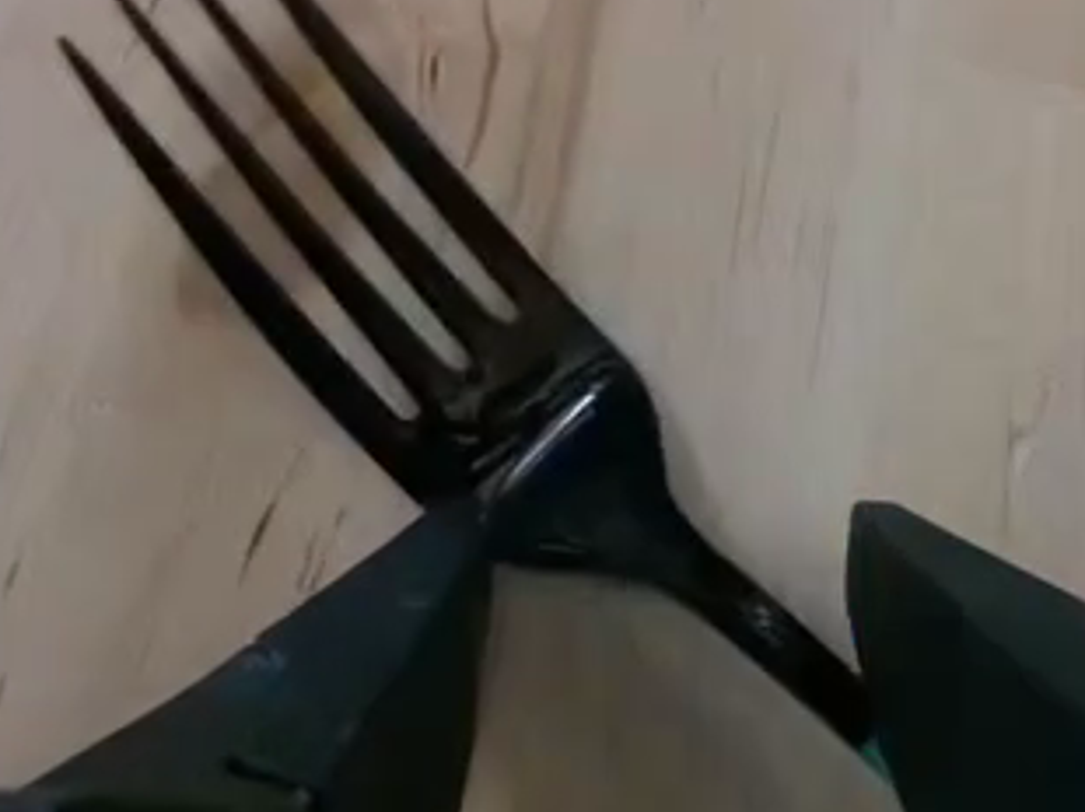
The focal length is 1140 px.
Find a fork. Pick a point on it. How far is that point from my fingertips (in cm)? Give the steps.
Where the fingertips would meet: at (683, 558), depth ≈ 11.0 cm
Fork: at (526, 435), depth ≈ 10.9 cm
Forward = object depth − fingertip depth = 10.9 − 11.0 = -0.1 cm
Right of the fingertips ≈ -1.5 cm
Down from the fingertips ≈ -1.2 cm
Total distance = √(forward² + right² + down²) = √((-0.1)² + (-1.5)² + (-1.2)²) = 1.9 cm
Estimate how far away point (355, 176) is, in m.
0.117
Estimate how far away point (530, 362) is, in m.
0.111
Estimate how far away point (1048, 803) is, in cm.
7.2
